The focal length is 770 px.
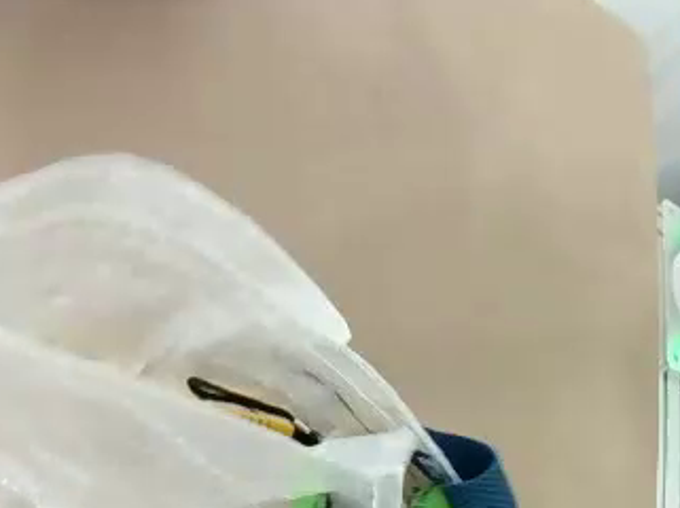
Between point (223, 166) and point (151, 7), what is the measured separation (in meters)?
0.12

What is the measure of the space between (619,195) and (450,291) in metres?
0.23

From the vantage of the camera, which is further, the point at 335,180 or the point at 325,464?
the point at 335,180

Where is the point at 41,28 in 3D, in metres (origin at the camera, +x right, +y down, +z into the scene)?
(-0.181, -0.138, 0.430)

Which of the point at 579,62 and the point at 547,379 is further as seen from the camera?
the point at 579,62

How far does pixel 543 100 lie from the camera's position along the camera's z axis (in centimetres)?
63.8

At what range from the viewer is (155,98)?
17.74 inches

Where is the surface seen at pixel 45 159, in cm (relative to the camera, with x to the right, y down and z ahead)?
(-16.2, -5.4, 40.2)

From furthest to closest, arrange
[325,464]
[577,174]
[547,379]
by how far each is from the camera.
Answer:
[577,174] > [547,379] > [325,464]

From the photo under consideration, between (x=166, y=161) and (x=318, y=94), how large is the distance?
12.7cm

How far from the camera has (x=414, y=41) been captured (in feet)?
1.91

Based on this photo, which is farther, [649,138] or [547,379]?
[649,138]

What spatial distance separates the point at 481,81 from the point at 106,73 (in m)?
0.30

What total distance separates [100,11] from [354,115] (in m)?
0.18

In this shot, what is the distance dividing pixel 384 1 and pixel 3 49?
0.30 meters

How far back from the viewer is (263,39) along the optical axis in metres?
0.51

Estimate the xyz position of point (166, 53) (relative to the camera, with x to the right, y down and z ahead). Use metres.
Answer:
(-0.110, -0.127, 0.467)

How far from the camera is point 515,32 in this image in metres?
0.66

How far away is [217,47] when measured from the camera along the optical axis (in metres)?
0.49

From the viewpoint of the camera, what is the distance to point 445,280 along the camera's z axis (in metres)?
0.50

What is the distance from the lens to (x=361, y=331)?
0.46 meters

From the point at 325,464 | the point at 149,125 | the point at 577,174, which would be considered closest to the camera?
the point at 325,464

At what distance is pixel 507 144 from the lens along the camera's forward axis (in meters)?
0.59
